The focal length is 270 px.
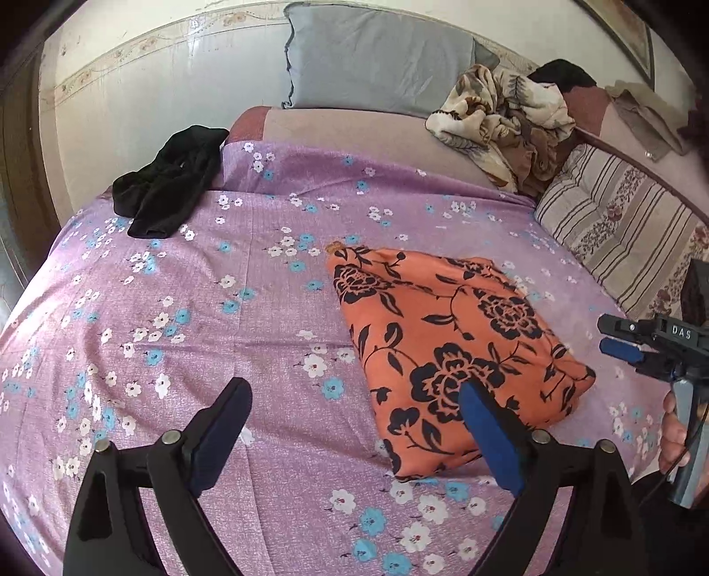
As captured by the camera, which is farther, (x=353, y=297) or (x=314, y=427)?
(x=353, y=297)

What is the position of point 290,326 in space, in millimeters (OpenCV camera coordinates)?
(-69, 24, 294)

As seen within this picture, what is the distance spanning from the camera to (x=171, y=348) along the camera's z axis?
244 mm

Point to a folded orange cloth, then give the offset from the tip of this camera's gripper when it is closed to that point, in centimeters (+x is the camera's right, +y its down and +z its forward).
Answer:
(448,350), offset (8.0, 0.4, 8.8)

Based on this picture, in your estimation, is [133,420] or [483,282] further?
[483,282]

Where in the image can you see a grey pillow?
(377, 58)

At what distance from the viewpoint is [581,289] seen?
1.342 feet

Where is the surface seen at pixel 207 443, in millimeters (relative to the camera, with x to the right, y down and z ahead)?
(-45, 43, 67)

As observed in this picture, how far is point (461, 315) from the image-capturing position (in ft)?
0.84

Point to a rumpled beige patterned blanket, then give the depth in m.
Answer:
(501, 120), 0.546 m

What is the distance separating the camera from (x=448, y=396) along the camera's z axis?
0.19m

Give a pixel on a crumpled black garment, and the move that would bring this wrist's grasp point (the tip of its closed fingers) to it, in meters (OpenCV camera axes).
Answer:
(171, 195), offset (-0.367, -0.255, 0.296)

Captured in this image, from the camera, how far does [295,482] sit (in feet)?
0.56

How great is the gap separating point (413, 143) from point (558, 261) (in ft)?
1.43

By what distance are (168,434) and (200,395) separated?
172 mm

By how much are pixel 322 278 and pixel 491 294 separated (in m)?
0.22

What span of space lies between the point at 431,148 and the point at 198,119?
0.70m

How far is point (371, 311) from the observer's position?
245 millimetres

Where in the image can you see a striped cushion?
[621,226]

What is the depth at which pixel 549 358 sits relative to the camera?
0.22 meters

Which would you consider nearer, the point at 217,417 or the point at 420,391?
the point at 217,417

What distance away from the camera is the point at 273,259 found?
1.254 ft

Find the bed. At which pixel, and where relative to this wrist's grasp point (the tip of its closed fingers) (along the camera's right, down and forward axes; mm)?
[186, 310], offset (-204, -27, 158)
